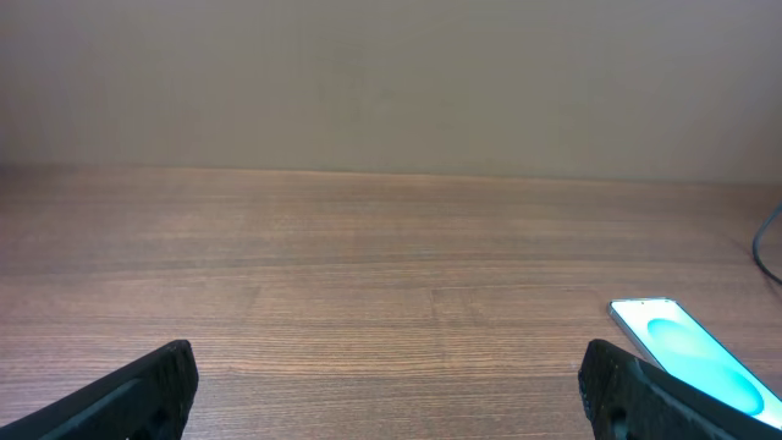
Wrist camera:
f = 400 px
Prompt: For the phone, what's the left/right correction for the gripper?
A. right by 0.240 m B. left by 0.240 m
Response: A

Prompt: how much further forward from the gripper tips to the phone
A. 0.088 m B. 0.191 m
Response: B

